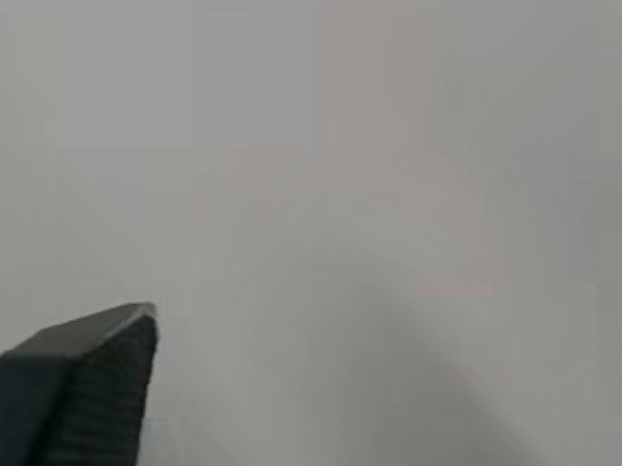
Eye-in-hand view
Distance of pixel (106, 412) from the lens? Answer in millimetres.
Around 78 millimetres.
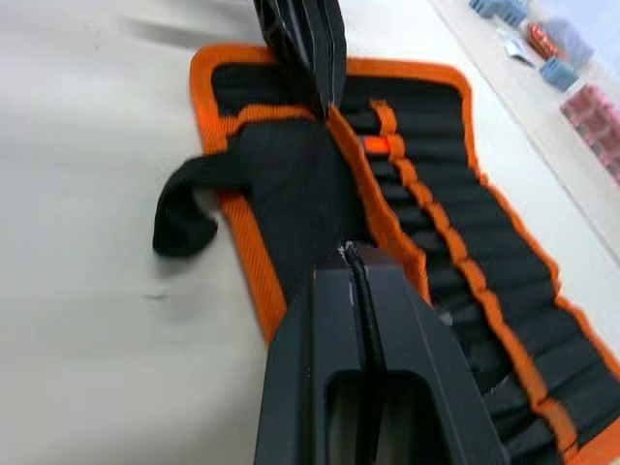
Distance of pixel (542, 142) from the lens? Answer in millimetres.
Around 309 millimetres.
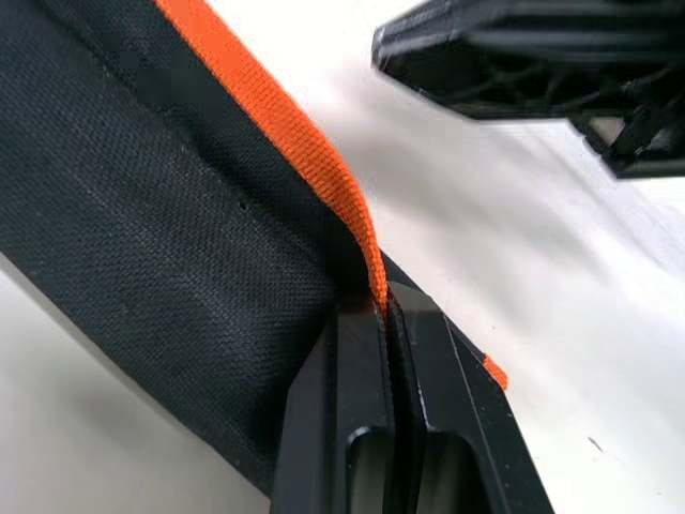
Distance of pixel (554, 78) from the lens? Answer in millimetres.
Around 92 millimetres.
